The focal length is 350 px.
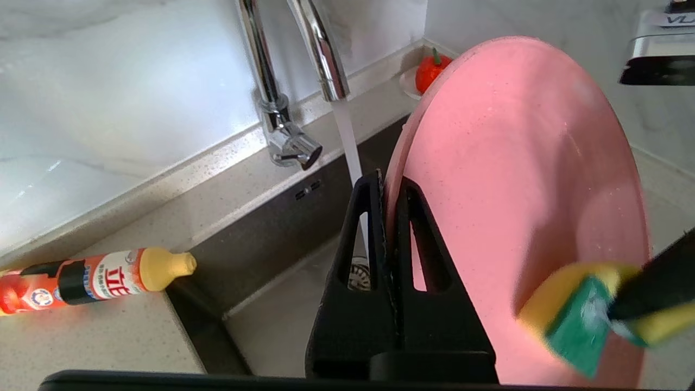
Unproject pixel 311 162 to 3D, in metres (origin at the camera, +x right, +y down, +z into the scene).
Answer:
(-0.046, -0.046, 0.470)

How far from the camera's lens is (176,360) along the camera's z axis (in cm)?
37.5

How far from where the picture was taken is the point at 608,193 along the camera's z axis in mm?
217

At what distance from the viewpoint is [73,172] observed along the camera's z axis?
0.404m

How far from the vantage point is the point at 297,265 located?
0.651 m

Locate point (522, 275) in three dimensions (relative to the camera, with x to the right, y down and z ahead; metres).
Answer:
(0.101, 0.045, 0.204)

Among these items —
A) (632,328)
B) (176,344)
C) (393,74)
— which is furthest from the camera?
(393,74)

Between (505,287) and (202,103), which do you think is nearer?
(505,287)

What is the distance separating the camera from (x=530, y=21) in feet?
1.507

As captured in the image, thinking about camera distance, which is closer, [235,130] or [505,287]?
[505,287]

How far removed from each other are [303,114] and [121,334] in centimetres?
36.6

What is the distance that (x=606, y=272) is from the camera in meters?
0.175

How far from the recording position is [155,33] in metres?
0.368

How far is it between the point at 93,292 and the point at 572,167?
0.465 metres

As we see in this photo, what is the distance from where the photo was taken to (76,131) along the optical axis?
0.380 metres

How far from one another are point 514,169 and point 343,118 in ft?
0.493

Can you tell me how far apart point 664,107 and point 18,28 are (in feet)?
2.150
